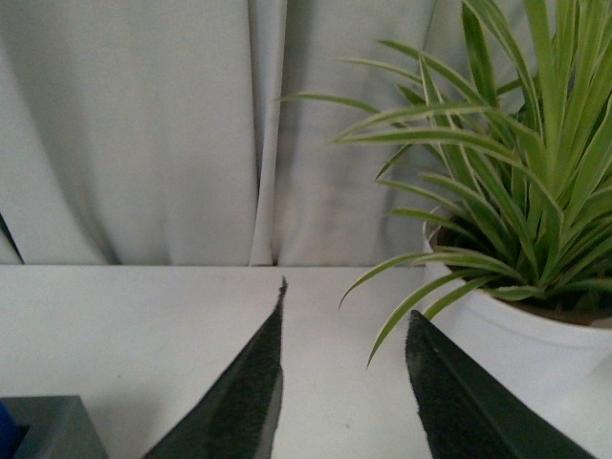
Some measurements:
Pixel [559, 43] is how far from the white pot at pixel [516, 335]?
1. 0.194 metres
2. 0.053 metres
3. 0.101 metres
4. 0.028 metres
1
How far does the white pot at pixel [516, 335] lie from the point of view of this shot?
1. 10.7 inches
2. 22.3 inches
1
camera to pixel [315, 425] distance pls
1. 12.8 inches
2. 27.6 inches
1
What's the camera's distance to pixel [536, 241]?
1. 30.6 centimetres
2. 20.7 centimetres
1
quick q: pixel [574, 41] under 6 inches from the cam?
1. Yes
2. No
2
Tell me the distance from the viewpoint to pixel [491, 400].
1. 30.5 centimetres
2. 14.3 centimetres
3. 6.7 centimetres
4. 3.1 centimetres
3
